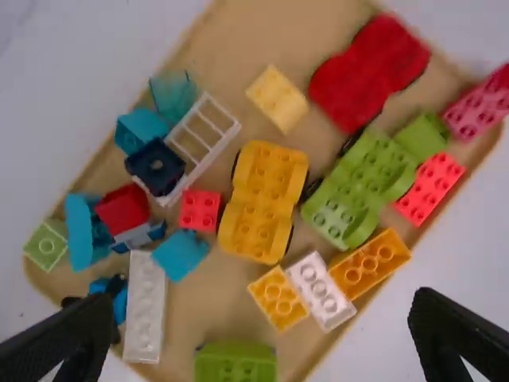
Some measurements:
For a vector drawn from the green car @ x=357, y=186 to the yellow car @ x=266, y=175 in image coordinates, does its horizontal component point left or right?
left
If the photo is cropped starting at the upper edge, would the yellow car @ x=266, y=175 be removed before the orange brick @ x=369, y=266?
yes
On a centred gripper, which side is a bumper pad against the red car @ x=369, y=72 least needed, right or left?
left
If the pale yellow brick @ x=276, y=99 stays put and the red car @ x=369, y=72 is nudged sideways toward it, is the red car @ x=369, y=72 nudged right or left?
left
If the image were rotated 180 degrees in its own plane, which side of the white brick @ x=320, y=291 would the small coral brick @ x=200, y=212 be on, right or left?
right
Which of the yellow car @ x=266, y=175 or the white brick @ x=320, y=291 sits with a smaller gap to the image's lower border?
the white brick
